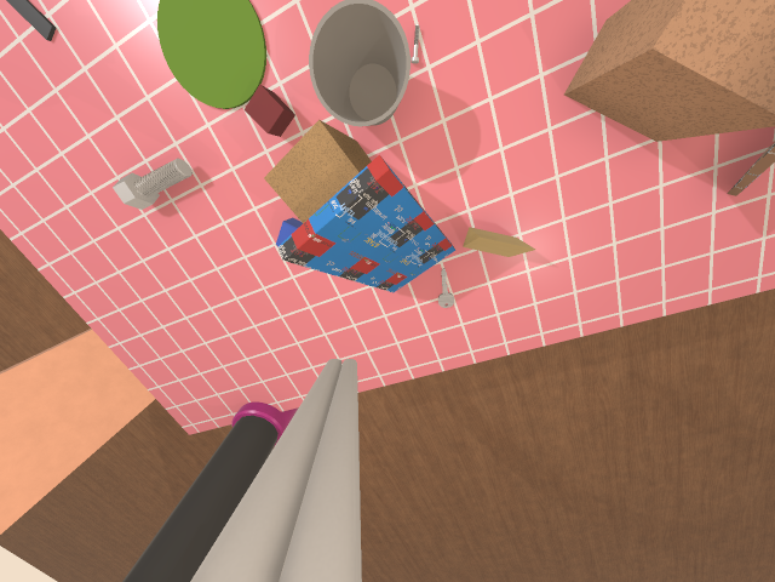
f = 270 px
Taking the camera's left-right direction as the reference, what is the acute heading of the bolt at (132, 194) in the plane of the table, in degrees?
about 21°
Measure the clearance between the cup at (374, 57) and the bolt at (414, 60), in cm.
about 1.6 cm
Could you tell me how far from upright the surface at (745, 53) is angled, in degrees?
about 90°
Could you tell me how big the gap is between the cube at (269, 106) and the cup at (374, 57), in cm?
about 5.2 cm
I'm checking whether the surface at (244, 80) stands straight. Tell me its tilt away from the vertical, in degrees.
about 90°
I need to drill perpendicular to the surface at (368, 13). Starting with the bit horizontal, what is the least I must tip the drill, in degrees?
about 9°
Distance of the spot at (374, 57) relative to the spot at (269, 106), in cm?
about 10.6 cm
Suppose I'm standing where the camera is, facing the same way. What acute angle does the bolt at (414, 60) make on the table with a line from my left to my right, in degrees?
about 87°
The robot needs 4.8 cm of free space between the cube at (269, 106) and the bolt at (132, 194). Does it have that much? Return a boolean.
true
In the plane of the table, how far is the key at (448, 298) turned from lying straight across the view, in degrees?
about 82°
